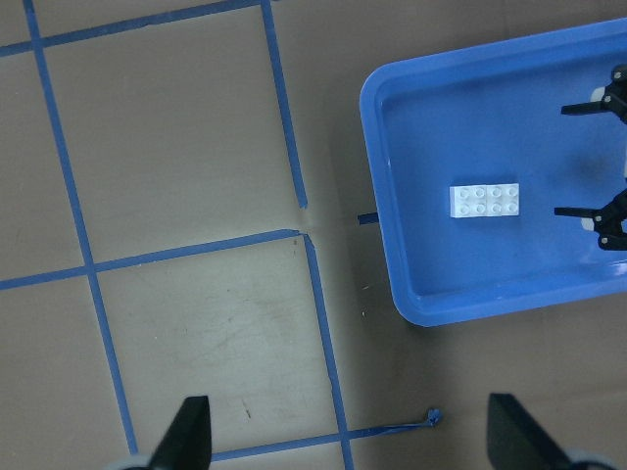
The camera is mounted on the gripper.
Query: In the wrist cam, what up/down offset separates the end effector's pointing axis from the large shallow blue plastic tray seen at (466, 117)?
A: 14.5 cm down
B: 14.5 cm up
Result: B
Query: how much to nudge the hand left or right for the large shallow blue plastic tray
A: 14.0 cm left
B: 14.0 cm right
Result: B
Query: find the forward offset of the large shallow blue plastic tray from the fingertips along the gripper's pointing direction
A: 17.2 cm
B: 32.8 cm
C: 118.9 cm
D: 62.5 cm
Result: B
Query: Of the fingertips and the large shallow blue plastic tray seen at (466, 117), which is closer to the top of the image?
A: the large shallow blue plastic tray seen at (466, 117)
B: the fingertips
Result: A
